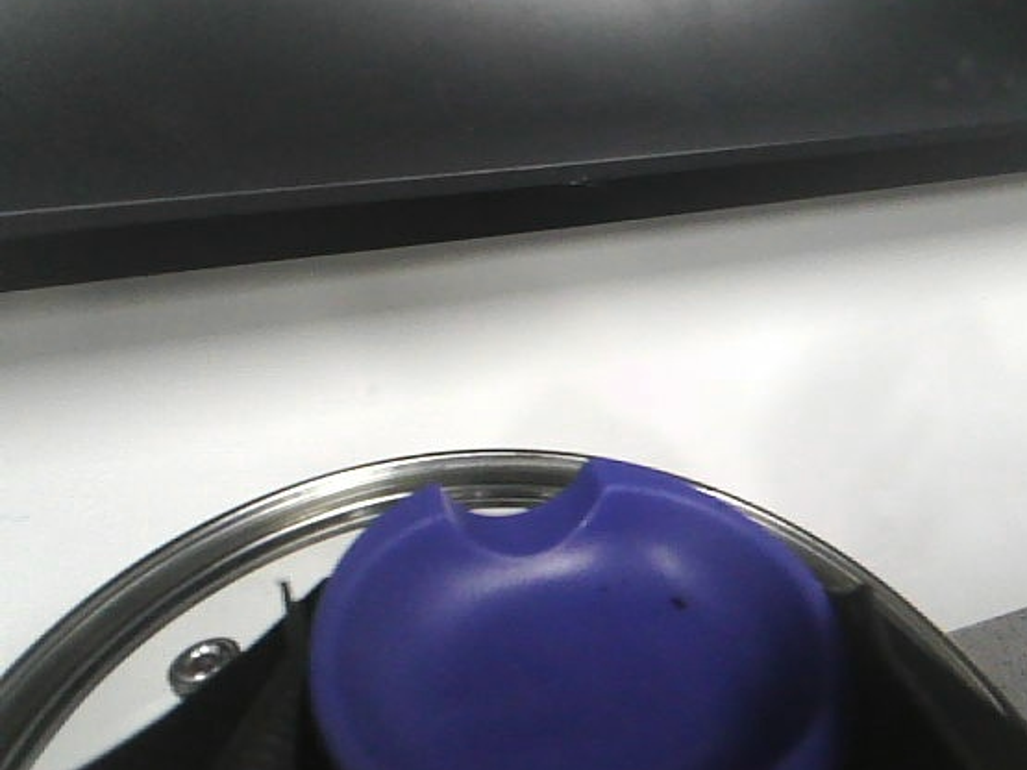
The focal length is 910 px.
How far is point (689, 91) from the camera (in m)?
0.299
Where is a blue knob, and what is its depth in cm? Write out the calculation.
Pixel: (589, 678)
Edge pixels: (311, 663), (841, 663)
Size in the image = 841 - 311 = 530 px
True size ≈ 5.5 cm
Distance = focal length × true size / size in the image = 910 × 5.5 / 530 = 9.4 cm
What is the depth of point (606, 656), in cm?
9.8
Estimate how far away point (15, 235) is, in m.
0.230
